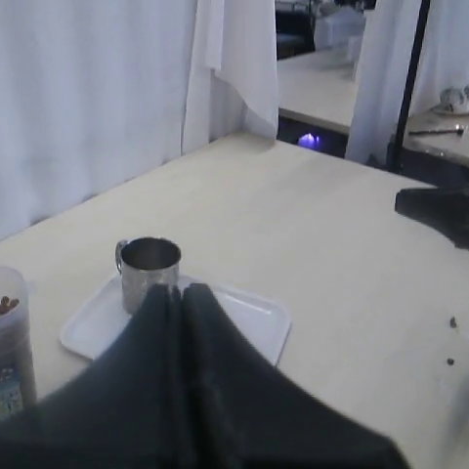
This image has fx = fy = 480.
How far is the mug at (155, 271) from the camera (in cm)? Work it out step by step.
Real size ≈ 7.6 cm
Edge pixels: (121, 278), (178, 268)
Size in pixels = √((178 - 121)² + (278 - 268)²) = 58 px
Distance from the camera = focal length · real size / size in pixels = 480 · 7.6 / 58 = 62.9 cm
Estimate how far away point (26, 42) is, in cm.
72.6
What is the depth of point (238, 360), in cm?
8.3
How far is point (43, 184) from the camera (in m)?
0.84
